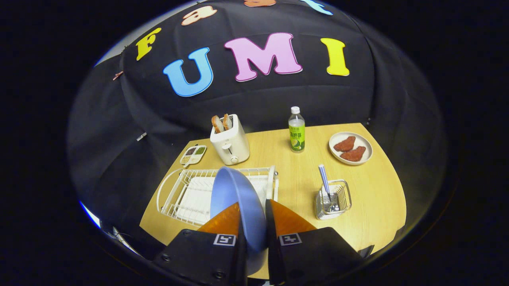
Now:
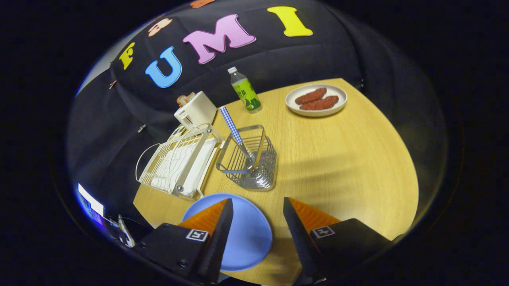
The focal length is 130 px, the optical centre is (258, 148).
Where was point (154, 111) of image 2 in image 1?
[158, 119]
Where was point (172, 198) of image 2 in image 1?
hidden
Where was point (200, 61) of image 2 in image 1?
[238, 77]
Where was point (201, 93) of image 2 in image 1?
[236, 117]
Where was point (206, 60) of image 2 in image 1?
[245, 79]
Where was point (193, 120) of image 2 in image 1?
[233, 151]
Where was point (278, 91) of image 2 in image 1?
[312, 132]
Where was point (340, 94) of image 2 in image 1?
[366, 146]
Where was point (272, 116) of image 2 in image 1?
[319, 160]
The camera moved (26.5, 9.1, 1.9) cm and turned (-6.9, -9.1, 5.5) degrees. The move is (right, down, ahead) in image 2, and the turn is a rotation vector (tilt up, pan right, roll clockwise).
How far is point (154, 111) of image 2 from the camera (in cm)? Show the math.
Match in image 1: (158, 119)
Lens distortion: too large to triangulate
Depth by eye ≈ 82.8 cm
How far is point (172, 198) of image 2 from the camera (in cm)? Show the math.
Match in image 1: hidden, so can't triangulate
Depth by eye ≈ 33.1 cm
